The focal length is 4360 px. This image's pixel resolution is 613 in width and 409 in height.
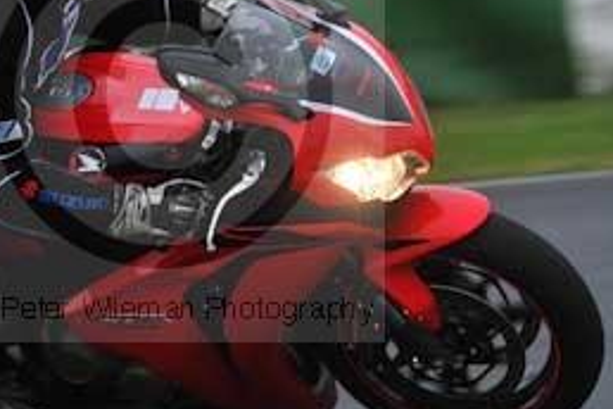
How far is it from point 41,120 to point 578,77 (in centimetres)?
1182

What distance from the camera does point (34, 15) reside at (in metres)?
10.8

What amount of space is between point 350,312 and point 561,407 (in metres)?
0.67

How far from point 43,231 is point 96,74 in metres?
0.50

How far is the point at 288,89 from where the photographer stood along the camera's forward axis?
35.1ft

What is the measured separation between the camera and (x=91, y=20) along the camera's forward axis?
1110 cm

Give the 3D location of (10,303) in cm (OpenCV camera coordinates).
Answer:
(-77, 26, 1136)

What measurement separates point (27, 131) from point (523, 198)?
784 centimetres

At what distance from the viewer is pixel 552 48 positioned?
2255cm

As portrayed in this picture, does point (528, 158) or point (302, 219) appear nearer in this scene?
point (302, 219)

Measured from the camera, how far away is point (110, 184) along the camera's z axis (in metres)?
10.9

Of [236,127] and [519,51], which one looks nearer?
[236,127]

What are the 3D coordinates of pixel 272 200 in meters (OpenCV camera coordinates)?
(-0.09, -0.01, 10.91)

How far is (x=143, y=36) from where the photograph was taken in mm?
11291

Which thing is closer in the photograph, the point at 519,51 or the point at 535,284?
the point at 535,284

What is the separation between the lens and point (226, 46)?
10.7 metres

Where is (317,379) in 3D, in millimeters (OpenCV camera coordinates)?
(28, 457, 11445)

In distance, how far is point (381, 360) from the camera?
11.5 m

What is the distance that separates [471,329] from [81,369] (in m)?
1.03

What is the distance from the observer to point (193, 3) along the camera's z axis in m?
11.4

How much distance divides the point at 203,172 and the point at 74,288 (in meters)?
0.61
